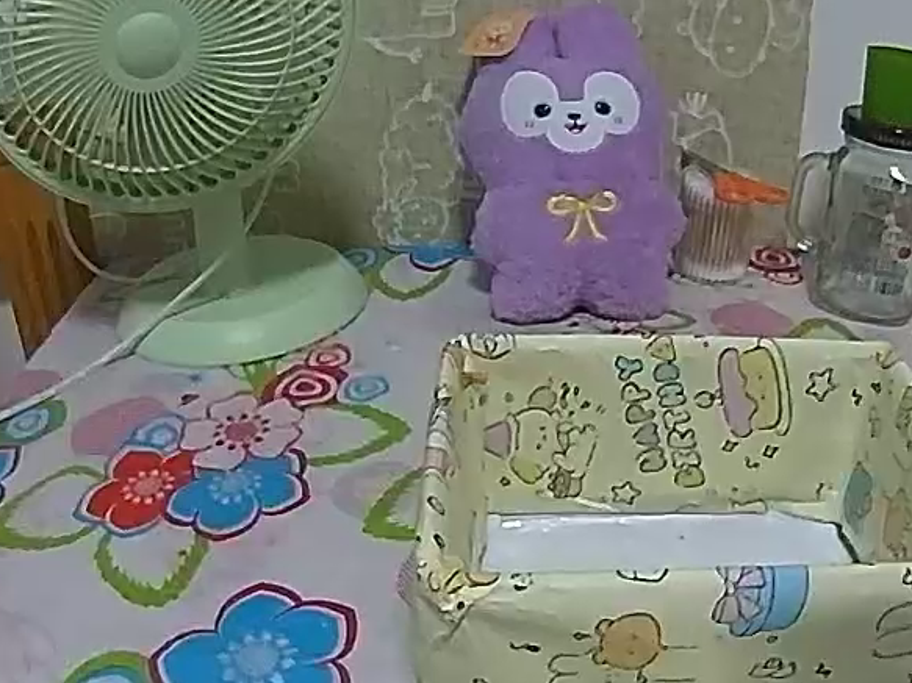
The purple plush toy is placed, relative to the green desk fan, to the right in this shot.
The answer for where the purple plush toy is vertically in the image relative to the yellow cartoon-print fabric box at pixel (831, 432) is up.
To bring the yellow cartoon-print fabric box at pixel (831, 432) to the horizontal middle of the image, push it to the left.
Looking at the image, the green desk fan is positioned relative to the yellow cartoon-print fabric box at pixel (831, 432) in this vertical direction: up.
